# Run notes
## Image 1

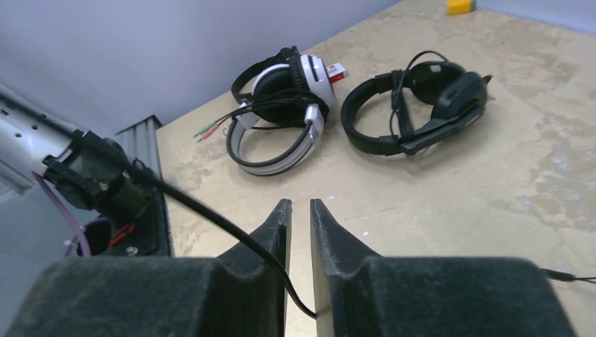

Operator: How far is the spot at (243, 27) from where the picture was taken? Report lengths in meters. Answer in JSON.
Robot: {"answer_m": 0.664}
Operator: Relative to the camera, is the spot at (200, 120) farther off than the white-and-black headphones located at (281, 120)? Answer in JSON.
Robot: {"answer": true}
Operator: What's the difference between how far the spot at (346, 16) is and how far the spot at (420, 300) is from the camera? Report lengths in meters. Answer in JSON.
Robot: {"answer_m": 0.711}
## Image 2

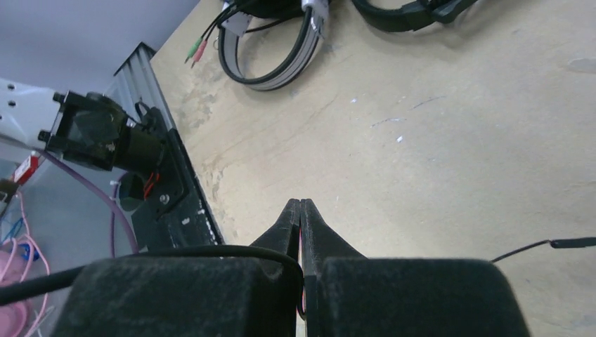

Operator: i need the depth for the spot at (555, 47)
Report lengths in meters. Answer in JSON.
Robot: {"answer_m": 0.251}
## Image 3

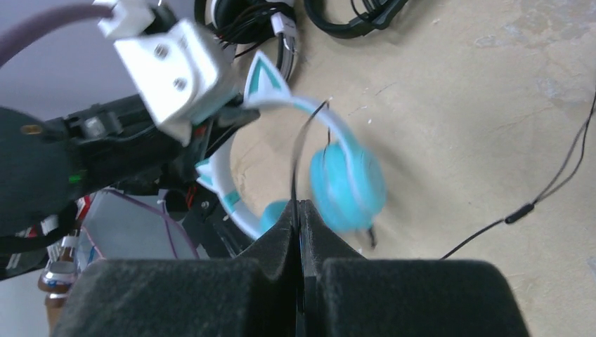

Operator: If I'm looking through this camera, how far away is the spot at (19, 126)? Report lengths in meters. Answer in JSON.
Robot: {"answer_m": 0.152}
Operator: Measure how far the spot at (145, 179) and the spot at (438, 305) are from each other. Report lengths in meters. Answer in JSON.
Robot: {"answer_m": 0.517}
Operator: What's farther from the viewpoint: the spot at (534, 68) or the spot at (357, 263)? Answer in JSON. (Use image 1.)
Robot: {"answer": "spot at (534, 68)"}
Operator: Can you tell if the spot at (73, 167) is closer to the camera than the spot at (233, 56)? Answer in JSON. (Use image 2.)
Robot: {"answer": false}
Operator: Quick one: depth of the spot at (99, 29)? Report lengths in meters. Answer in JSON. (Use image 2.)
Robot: {"answer_m": 0.569}
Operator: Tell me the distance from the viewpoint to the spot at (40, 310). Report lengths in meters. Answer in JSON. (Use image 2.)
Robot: {"answer_m": 0.514}
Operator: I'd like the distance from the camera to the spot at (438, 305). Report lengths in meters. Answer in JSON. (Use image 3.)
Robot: {"answer_m": 0.030}
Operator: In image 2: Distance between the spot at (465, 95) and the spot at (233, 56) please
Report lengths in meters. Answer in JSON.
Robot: {"answer_m": 0.302}
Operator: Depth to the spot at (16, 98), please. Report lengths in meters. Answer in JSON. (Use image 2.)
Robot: {"answer_m": 0.324}
